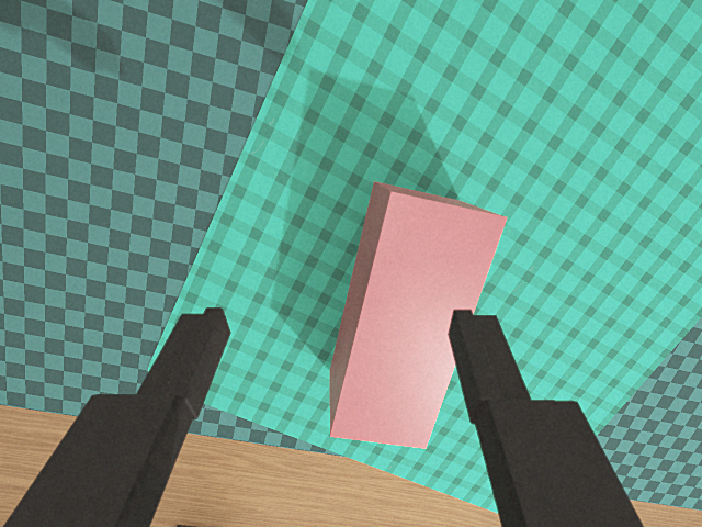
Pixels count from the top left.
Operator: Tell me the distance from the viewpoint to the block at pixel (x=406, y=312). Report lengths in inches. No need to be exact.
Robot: 7 in.
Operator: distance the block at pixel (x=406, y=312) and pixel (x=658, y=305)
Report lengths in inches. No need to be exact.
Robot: 9 in.
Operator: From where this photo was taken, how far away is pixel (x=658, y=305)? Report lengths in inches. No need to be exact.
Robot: 11 in.
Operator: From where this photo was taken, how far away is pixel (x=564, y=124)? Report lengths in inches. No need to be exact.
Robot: 9 in.
